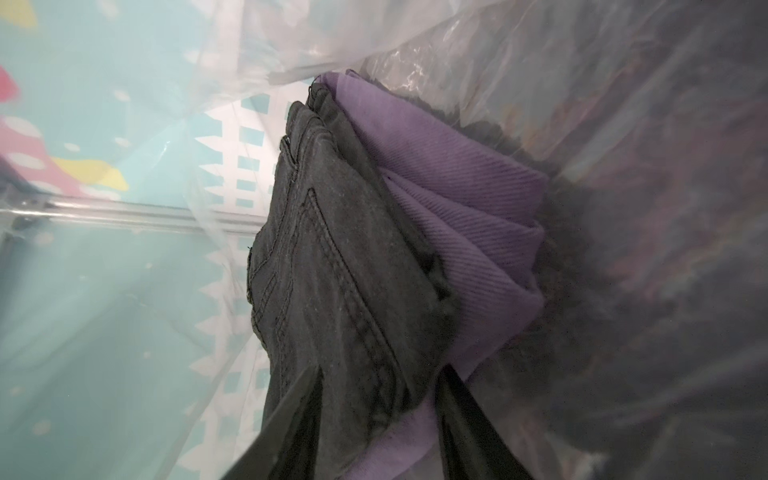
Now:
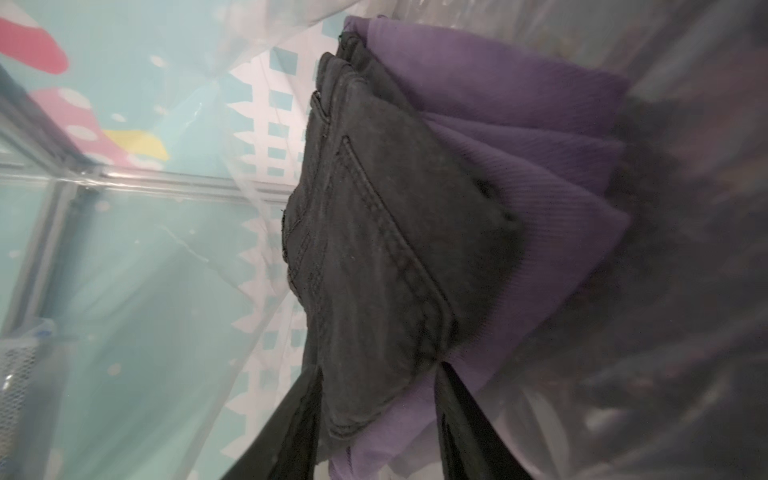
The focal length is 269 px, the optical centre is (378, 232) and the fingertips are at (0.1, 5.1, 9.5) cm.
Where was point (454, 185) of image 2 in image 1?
[399, 262]
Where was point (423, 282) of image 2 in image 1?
[379, 346]
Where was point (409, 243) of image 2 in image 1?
[367, 306]
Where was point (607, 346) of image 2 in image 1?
[546, 408]
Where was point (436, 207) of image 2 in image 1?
[387, 278]
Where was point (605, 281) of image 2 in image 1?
[542, 347]
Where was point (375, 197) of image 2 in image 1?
[336, 255]
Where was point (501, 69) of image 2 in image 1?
[446, 150]
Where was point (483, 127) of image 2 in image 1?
[433, 197]
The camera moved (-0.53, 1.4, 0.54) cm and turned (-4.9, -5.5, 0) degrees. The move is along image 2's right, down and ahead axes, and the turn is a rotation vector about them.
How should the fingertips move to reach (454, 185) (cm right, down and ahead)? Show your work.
Same point in image 1: (399, 262)
Lens distortion: small, but non-square pixels can throw off triangulation
Depth ≈ 8.3 cm
Right of the camera = (x − centre x) × depth / focal length = (454 − 378) × 8.3 / 269 = 2.3 cm
Down from the camera = (y − centre y) × depth / focal length = (185 − 232) × 8.3 / 269 = -1.5 cm
Offset = (right, down, depth) − fingertips = (2.3, -1.5, 8.3) − (0.1, 5.1, 9.5) = (2.2, -6.6, -1.2) cm
If I closed now, would that point be between the fingertips? no
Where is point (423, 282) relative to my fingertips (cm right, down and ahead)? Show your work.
Same point in image 1: (379, 346)
Lens distortion: small, but non-square pixels can throw off triangulation
Depth ≈ 9.1 cm
Right of the camera = (x − centre x) × depth / focal length = (423 − 378) × 9.1 / 269 = 1.5 cm
Down from the camera = (y − centre y) × depth / focal length = (282 − 232) × 9.1 / 269 = 1.7 cm
Offset = (right, down, depth) − fingertips = (1.5, 1.7, 9.1) − (0.1, 5.1, 9.5) = (1.4, -3.4, -0.4) cm
If I closed now, would that point be between the fingertips? no
